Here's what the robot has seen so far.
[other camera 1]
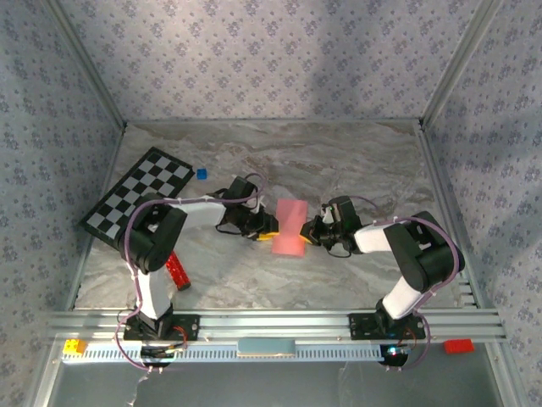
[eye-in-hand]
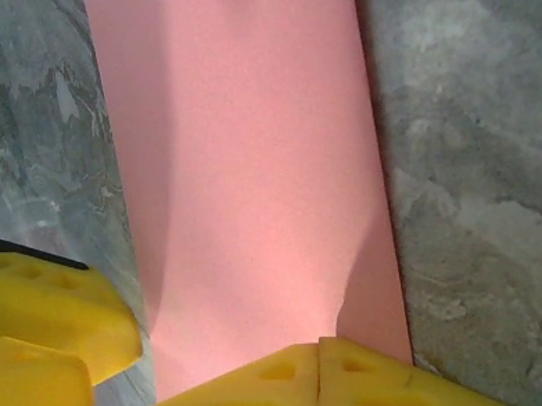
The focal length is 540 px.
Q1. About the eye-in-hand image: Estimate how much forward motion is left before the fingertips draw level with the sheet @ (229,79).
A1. Approximately 1.0 inches

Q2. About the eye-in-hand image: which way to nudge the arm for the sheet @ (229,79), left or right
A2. Left

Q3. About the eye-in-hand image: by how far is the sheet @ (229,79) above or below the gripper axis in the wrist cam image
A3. Up 1.7 inches

